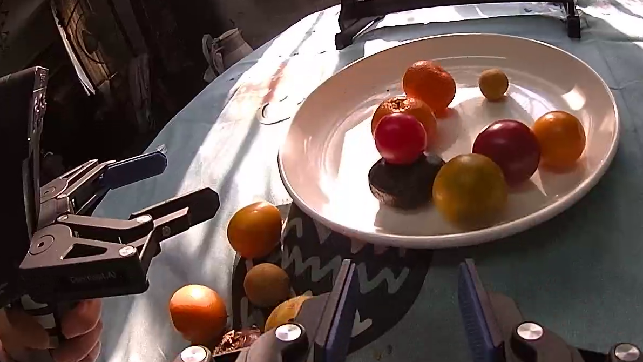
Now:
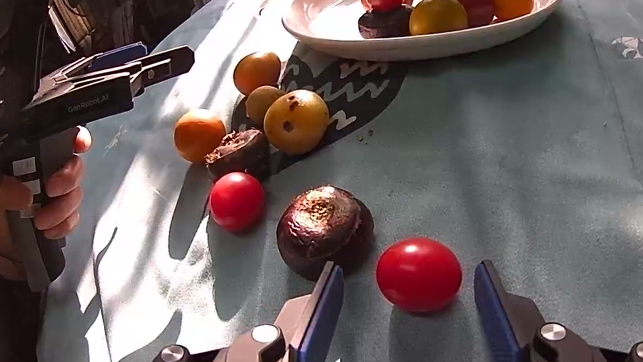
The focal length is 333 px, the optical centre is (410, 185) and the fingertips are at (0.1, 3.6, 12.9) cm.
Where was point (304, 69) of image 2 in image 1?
[309, 228]
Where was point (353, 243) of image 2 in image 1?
out of view
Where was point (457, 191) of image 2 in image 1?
out of view
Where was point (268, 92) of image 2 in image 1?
[268, 274]
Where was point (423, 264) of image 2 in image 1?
out of view
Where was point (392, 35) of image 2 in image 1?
[411, 207]
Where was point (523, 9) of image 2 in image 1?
[572, 154]
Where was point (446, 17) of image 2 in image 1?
[479, 192]
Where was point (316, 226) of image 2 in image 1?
out of view
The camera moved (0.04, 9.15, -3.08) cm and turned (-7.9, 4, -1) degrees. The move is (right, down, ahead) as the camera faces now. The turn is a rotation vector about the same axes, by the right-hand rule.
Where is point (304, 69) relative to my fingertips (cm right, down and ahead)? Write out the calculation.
Match in image 1: (309, 228)
Lens distortion: too large to triangulate
Estimated depth ≈ 25.0 cm
Right of the camera ≈ -8.6 cm
Down from the camera ≈ -9.4 cm
Offset = (right, down, depth) − fingertips = (-8.6, -9.4, 25.0) − (0.1, 3.6, 12.9) = (-8.7, -13.0, 12.1) cm
Between the fingers? no
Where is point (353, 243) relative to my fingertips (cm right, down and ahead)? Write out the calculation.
Match in image 1: out of view, so can't triangulate
Estimated depth ≈ 13.4 cm
Right of the camera = (x − centre x) × depth ÷ focal length = (353 − 410) × 13.4 ÷ 333 = -2.3 cm
Down from the camera = (y − centre y) × depth ÷ focal length = (243 − 185) × 13.4 ÷ 333 = 2.3 cm
Offset = (right, down, depth) − fingertips = (-2.3, 2.3, 13.4) − (0.1, 3.6, 12.9) = (-2.4, -1.3, 0.5) cm
Between the fingers? maybe
